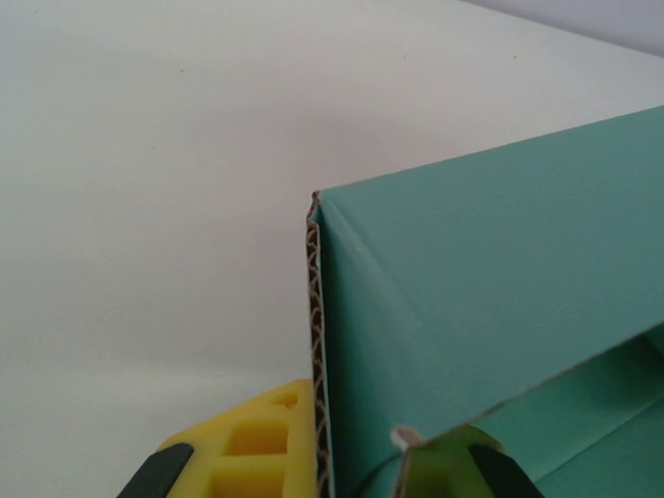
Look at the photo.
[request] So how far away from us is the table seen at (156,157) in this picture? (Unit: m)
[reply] 0.250 m, roughly.
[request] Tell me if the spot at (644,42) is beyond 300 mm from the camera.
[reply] yes
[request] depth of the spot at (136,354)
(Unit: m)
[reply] Around 0.203 m.
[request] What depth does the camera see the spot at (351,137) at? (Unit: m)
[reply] I'd estimate 0.303 m.
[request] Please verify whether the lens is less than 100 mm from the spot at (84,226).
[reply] no
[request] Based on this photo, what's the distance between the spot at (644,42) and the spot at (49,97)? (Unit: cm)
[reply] Somewhere around 63.4 cm.
